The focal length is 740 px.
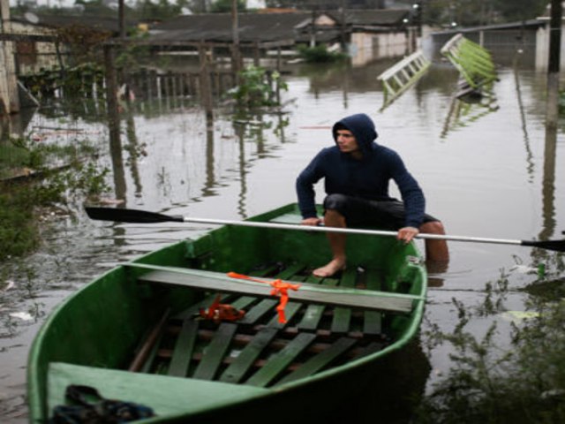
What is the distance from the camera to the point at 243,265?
5.90 m

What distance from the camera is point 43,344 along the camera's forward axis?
347 centimetres

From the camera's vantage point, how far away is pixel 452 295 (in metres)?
6.12

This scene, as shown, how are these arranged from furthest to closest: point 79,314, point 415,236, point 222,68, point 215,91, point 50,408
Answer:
point 222,68 → point 215,91 → point 415,236 → point 79,314 → point 50,408

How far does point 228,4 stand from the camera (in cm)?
6962

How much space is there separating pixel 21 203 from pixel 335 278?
14.5 ft

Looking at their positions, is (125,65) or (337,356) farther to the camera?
(125,65)

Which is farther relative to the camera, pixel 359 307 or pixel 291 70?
pixel 291 70

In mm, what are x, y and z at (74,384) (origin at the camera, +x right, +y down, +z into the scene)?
(-903, 750, 3195)

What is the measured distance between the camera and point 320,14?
180 feet

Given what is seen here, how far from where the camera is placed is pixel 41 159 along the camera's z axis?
944cm

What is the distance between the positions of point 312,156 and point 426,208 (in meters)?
3.93

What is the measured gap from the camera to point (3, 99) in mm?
17406

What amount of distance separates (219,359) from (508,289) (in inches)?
116

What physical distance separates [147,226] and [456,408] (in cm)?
499

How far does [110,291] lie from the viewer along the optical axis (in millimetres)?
4418

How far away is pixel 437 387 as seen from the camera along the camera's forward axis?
14.6 ft

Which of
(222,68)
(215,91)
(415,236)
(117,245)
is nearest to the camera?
(415,236)

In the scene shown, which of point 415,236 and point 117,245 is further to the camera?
point 117,245

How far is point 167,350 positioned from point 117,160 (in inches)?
316

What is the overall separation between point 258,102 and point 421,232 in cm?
1312

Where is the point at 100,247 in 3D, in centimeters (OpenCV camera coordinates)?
(-184, 36, 744)

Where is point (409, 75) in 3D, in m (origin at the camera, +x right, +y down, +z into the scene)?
(5.22, -5.62, 30.33)
